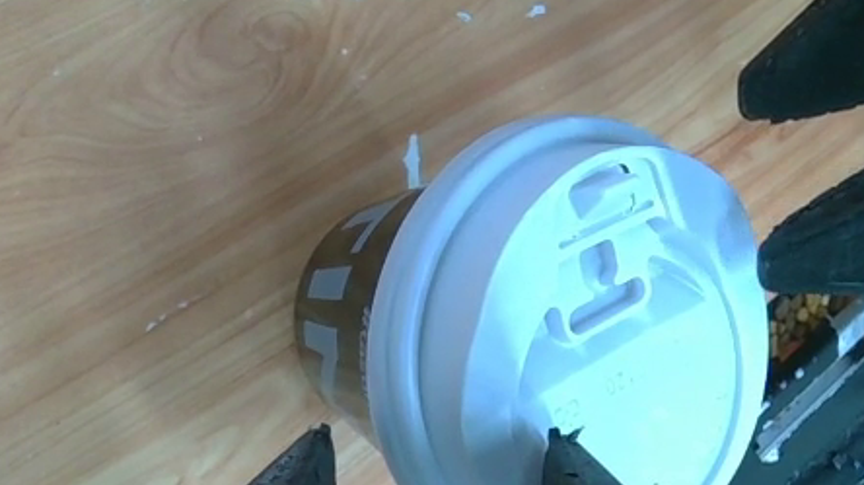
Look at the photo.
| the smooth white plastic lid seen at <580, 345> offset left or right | right: 2.6 cm |
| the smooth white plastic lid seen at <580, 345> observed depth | 15.2 cm |
